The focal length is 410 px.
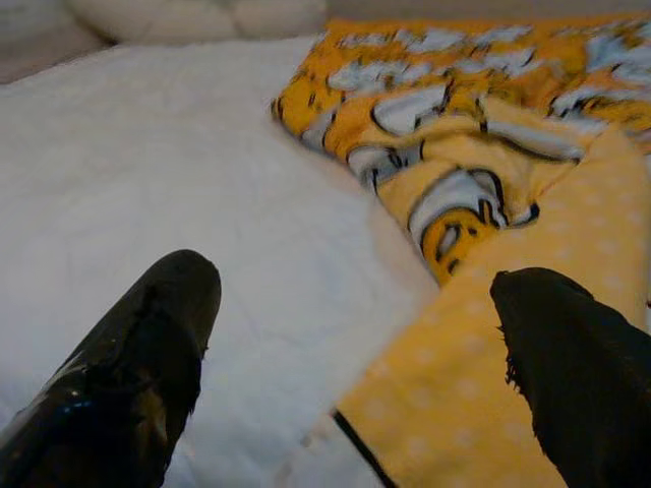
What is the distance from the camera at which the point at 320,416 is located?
240 mm

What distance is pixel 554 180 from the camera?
12.02 inches

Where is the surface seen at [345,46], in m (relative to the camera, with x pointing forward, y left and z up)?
(0.973, -0.048, 0.460)

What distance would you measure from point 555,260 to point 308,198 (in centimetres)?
25.5

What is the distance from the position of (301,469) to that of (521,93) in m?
0.58

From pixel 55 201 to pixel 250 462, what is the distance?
1.335 feet

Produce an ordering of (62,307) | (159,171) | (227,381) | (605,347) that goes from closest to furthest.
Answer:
(605,347) → (227,381) → (62,307) → (159,171)

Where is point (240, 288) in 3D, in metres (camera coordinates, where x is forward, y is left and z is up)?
(0.342, 0.069, -0.038)

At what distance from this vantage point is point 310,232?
39.2cm

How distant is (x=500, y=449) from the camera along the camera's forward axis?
0.652 ft

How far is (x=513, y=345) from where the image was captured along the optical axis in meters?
0.10

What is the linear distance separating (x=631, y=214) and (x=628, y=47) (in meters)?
0.70

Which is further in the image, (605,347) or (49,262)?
(49,262)

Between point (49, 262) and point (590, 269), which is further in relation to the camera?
point (49, 262)

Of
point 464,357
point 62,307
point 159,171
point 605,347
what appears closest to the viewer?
point 605,347

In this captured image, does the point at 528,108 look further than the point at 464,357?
Yes

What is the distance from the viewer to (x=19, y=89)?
3.103 feet

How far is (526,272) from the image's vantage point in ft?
0.32

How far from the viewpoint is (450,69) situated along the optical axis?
29.26 inches

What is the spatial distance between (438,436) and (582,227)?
15.8cm

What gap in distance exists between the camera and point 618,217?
265mm

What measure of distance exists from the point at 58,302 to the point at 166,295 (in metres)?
0.34

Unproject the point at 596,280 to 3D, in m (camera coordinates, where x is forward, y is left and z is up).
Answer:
(0.230, -0.151, -0.021)
